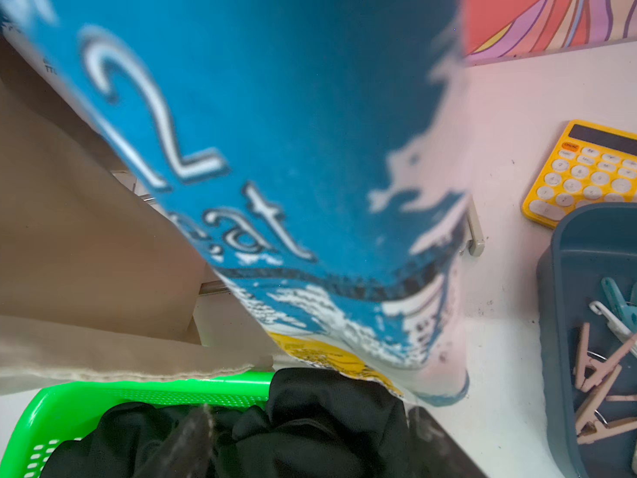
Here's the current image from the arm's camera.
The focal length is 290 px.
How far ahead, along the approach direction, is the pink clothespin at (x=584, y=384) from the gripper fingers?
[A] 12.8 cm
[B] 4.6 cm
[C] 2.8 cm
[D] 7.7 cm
[A] 12.8 cm
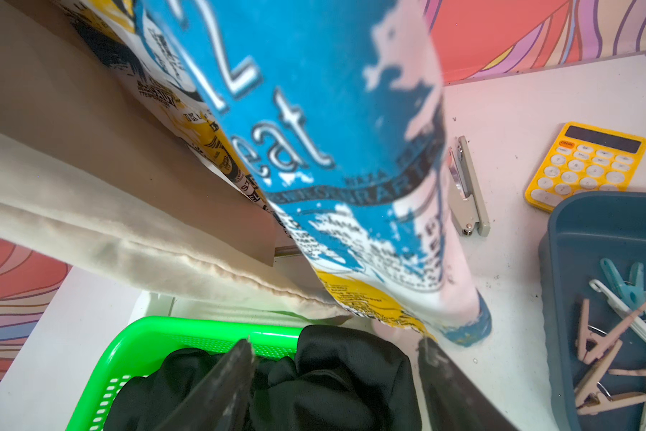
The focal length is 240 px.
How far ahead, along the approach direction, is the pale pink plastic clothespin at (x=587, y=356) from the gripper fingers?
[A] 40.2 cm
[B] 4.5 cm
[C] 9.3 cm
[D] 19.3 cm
[C] 9.3 cm
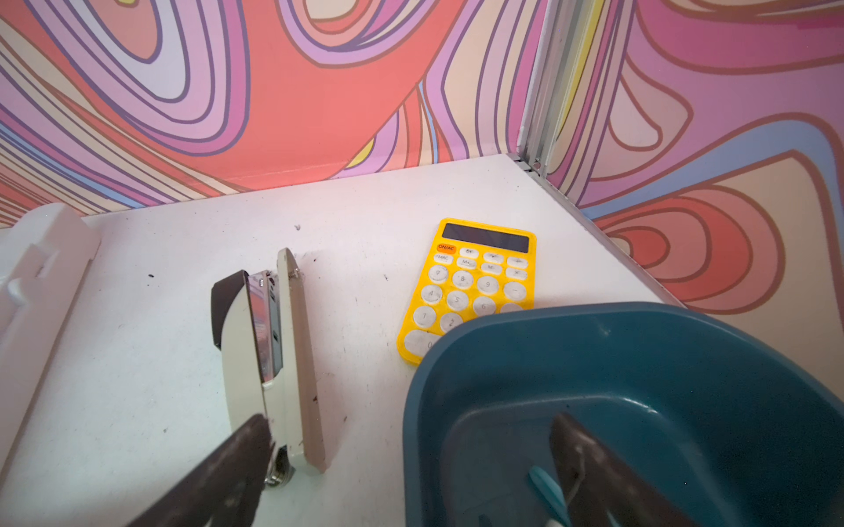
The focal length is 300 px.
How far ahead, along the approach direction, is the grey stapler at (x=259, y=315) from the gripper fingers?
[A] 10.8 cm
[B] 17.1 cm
[A] 10.8 cm
